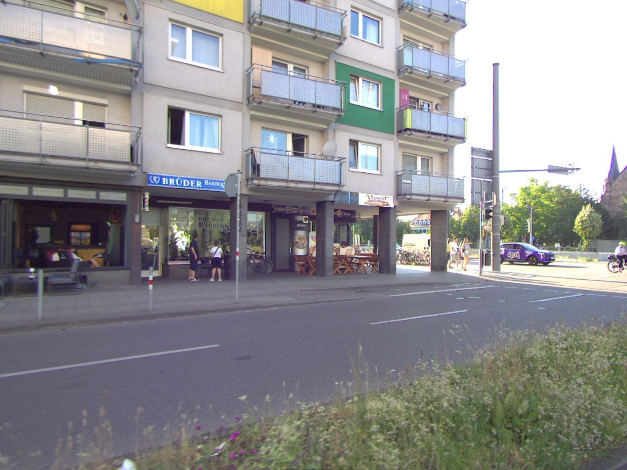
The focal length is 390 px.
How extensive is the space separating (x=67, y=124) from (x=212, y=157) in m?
4.30

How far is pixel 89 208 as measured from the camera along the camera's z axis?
17459mm

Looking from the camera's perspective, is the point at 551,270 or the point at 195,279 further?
the point at 551,270

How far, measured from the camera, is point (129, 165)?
1133 centimetres

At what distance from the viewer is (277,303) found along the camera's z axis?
9781 millimetres

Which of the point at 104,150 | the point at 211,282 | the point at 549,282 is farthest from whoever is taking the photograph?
the point at 549,282

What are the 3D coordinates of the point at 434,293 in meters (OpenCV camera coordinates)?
(3.58, 1.67, 11.35)

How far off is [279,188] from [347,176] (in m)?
3.27

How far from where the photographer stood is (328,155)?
15160 millimetres

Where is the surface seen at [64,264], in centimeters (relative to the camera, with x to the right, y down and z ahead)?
(-729, 85, 1147)

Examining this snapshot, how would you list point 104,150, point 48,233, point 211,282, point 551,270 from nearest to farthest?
point 104,150, point 211,282, point 48,233, point 551,270

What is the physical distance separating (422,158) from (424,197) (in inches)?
108

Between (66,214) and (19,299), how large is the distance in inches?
353

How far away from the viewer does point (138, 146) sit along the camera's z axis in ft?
40.7

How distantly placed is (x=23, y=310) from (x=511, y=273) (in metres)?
18.8

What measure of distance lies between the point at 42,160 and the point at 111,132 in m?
1.85

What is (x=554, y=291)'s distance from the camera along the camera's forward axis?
1146cm

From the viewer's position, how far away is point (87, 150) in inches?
428

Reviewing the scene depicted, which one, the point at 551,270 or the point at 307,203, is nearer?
the point at 307,203

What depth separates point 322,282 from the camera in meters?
13.3

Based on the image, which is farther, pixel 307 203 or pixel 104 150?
pixel 307 203

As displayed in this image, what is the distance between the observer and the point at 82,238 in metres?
17.9

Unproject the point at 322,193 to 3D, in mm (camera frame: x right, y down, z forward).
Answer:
(375, -1648, 15927)
